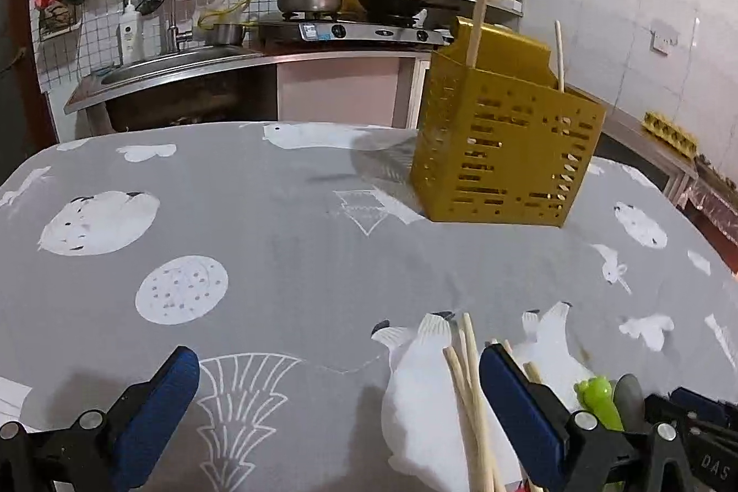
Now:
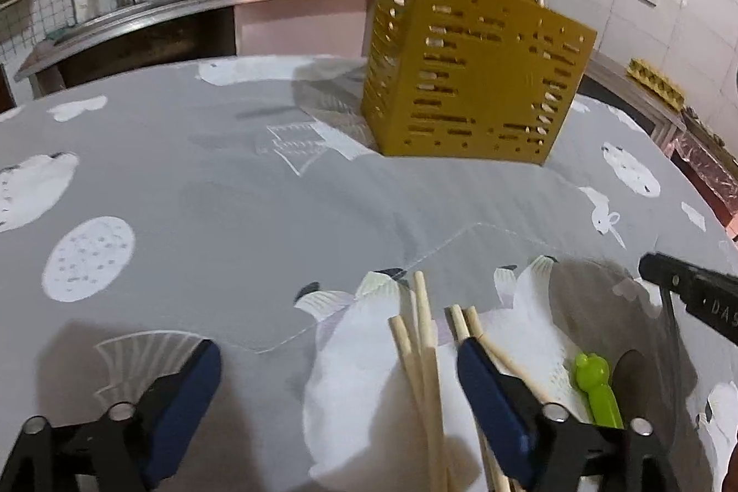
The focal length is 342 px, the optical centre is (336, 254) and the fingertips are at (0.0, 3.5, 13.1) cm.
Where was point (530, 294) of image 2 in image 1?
[550, 332]
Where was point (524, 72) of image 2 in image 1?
[547, 149]
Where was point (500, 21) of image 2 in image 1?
[529, 108]
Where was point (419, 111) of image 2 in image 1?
[463, 185]
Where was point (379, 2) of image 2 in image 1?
[430, 88]
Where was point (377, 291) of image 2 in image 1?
[433, 328]
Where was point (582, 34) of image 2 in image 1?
[595, 112]
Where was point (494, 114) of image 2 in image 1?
[522, 185]
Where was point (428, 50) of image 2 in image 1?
[472, 134]
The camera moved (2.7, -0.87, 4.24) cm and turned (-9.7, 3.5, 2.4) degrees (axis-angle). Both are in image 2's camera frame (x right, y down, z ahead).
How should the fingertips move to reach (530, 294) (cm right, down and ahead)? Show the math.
Match in image 1: (550, 332)
Lens distortion: too large to triangulate
Estimated depth ≈ 15.9 cm
Right of the camera ≈ 10.2 cm
Down from the camera ≈ 2.1 cm
Offset = (right, down, depth) - fingertips = (10.2, 2.1, 15.9) - (0.0, 3.5, 13.1) = (10.2, -1.4, 2.8) cm
Would the fingertips close on that exact spot? no
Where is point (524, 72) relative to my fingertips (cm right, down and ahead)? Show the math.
Match in image 1: (547, 149)
Lens distortion: too large to triangulate
Estimated depth ≈ 18.1 cm
Right of the camera ≈ 12.7 cm
Down from the camera ≈ -12.3 cm
Offset = (right, down, depth) - fingertips = (12.7, -12.3, 18.1) - (0.0, 3.5, 13.1) = (12.7, -15.8, 5.0) cm
Would the fingertips close on that exact spot? no
